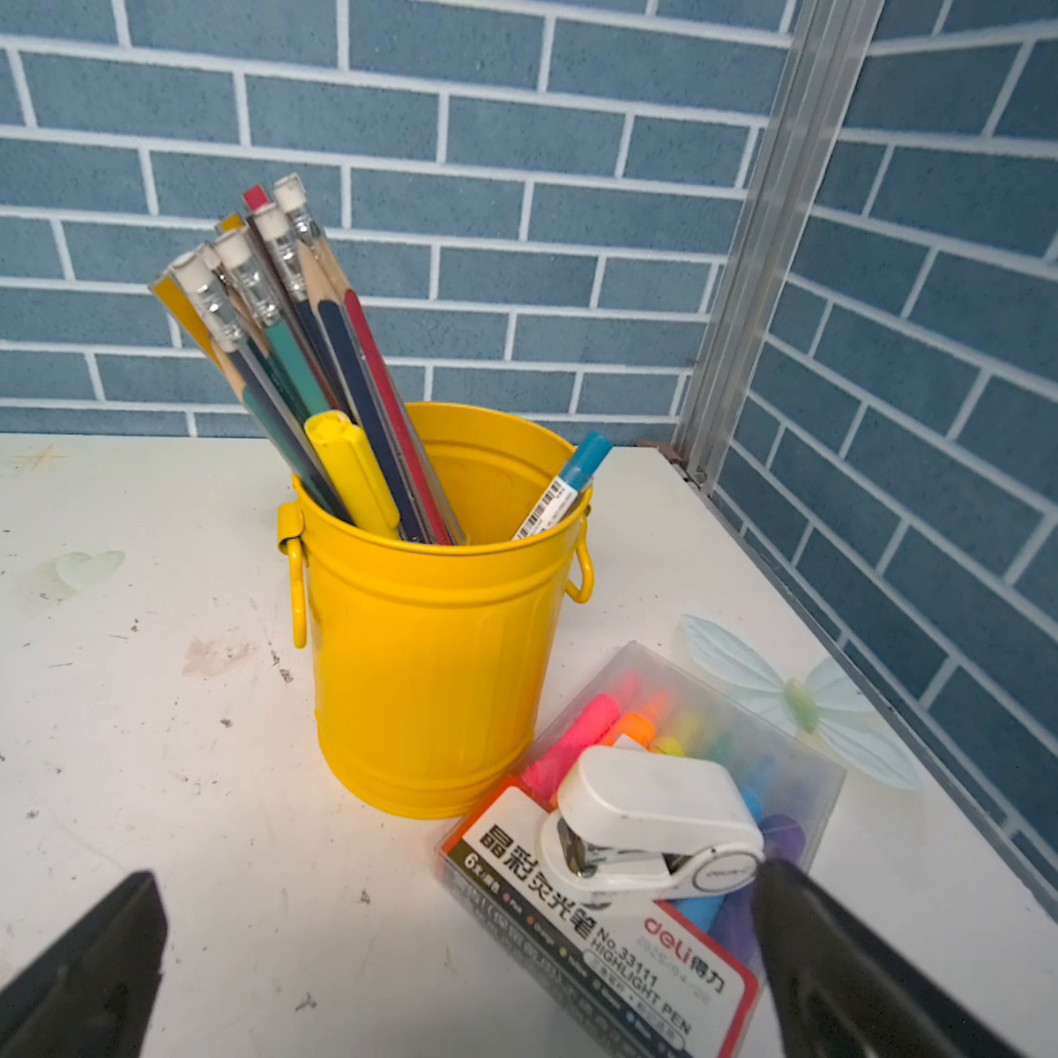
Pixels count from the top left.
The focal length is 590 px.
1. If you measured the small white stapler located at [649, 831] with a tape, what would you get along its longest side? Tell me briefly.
It comes to about 6.3 centimetres.
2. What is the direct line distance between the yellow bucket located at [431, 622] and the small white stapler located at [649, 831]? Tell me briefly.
Roughly 8.3 centimetres in a straight line.
